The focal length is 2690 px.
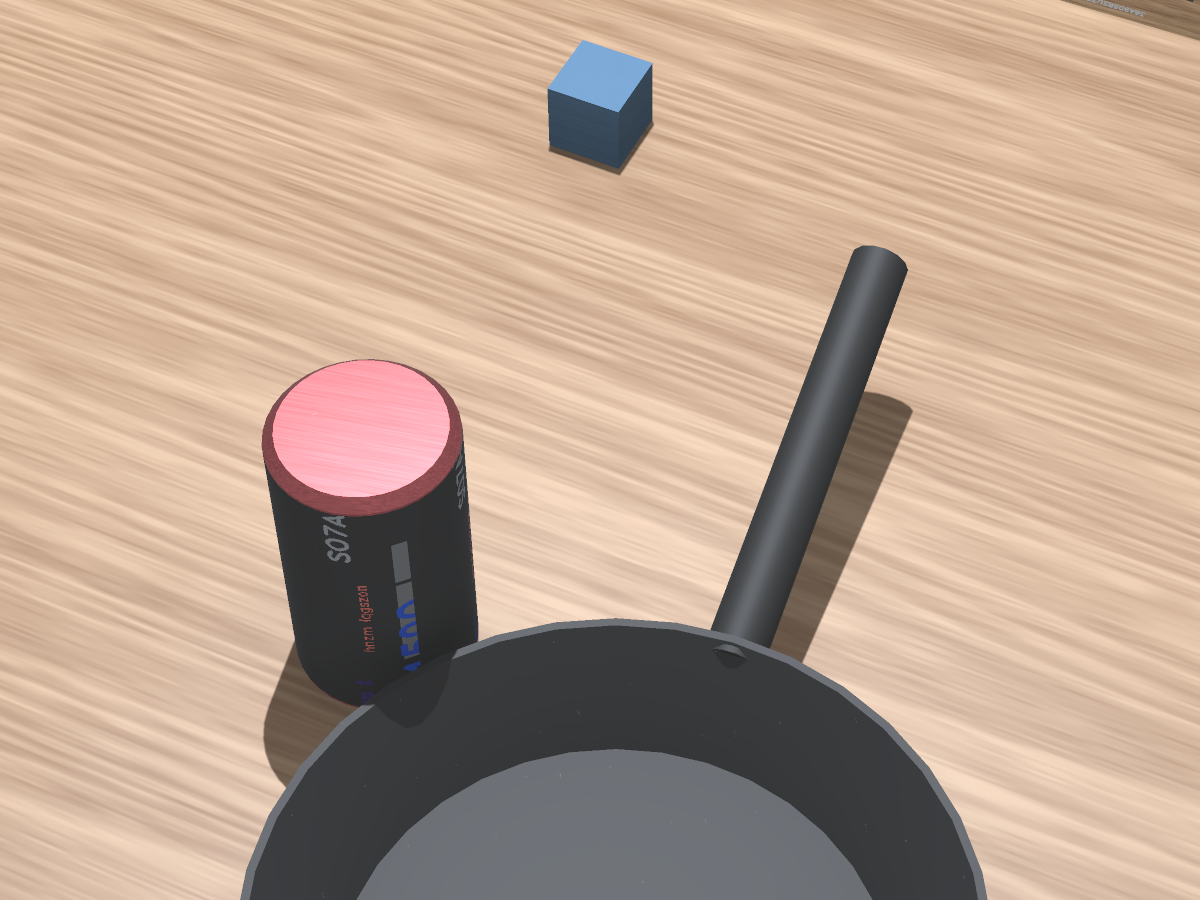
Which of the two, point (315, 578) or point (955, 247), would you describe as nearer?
point (315, 578)

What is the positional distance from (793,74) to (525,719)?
0.359m

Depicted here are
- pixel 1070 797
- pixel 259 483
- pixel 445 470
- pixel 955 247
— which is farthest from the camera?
pixel 955 247

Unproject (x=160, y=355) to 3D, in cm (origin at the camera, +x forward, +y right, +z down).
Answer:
(106.2, -17.4, -3.7)

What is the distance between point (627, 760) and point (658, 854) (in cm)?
3.9

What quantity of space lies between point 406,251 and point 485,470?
0.120 m

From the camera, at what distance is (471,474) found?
1.022 m

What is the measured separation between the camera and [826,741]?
2.988 feet

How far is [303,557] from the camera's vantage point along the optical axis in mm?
892

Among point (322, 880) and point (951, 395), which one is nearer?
point (322, 880)

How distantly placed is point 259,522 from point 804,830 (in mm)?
241

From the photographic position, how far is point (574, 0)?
46.84 inches

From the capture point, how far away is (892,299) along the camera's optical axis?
3.239ft

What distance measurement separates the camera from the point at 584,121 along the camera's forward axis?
1112 millimetres

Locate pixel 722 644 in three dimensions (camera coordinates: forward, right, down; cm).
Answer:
(91.9, 4.2, 6.7)

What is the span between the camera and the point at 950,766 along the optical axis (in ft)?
3.079

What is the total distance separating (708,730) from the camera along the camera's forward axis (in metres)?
0.931
